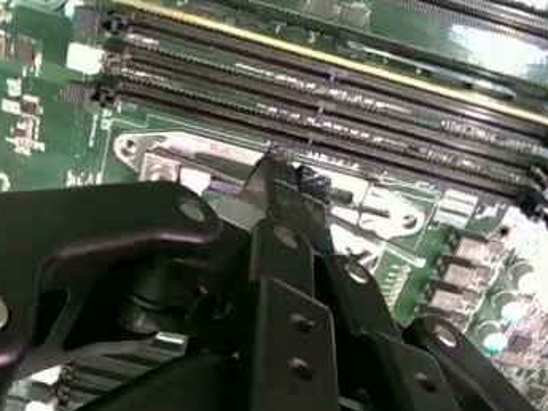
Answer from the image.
The spot at pixel 260,250 lies at roughly 11 cm from the camera.
In this image, the depth of the spot at pixel 473,242 is roughly 21 cm.
From the viewpoint of this photo, the spot at pixel 265,58 is 18 cm away.
Given the spot at pixel 483,343 and the spot at pixel 457,360, the farther one from the lens is the spot at pixel 483,343.
The distance between the lens and the spot at pixel 453,371 is 11 cm.
The spot at pixel 373,306 sits 12 cm from the camera.
The 3D distance between the spot at pixel 457,360 and the spot at pixel 483,343 comes to 12 cm.
The distance of the spot at pixel 260,250 from the spot at pixel 265,58 is about 9 cm.
